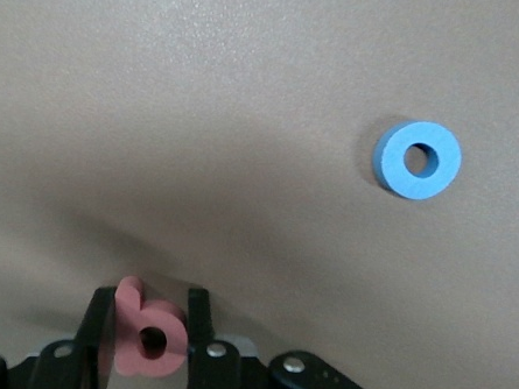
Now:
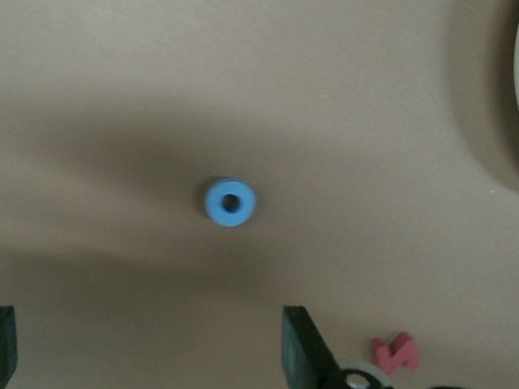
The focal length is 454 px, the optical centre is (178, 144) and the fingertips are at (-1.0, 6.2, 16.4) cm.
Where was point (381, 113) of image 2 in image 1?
out of view
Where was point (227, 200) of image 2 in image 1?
[414, 156]
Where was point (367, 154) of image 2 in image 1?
out of view
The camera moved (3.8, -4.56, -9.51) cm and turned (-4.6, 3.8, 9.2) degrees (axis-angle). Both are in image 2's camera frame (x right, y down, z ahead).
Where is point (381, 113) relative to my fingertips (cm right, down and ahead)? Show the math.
Same point in image 1: out of view, so can't triangulate
Depth by eye ≈ 23.8 cm
Right of the camera = (x - centre x) · depth / focal length = (381 - 178) · 23.8 / 454 = 10.6 cm
Down from the camera = (y - centre y) · depth / focal length = (113 - 144) · 23.8 / 454 = -1.6 cm
From the fingertips = (right, down, depth) - fingertips = (10.6, -1.6, 23.8) - (-1.0, 6.2, 16.4) = (11.6, -7.8, 7.4) cm
Would closing now pinch that exact spot? no
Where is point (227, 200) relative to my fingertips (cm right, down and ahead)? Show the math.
Same point in image 1: (414, 156)
Lens distortion: small
Without the rotation = (414, 156) rotated by (4.6, -3.8, -9.2) degrees = (374, 85)
Shift in x = 374 - 227 = 147 px
Pixels from centre = 374 - 178 = 196 px
Depth = (focal length · move right - pixels from centre · move ahead) / shift = (454 · 3.8 - 196 · (-9.51)) / 147 = (1725.2 - (-1863.96)) / 147 = 3589.16 / 147 = 24.4 cm
Right of the camera = (x - centre x) · depth / focal length = (227 - 178) · 24.4 / 454 = 2.6 cm
Down from the camera = (y - centre y) · depth / focal length = (200 - 144) · 24.4 / 454 = 3.0 cm
From the fingertips = (right, down, depth) - fingertips = (2.6, 3.0, 24.4) - (-1.0, 6.2, 16.4) = (3.6, -3.2, 8.0) cm
Would closing now pinch that exact spot? no
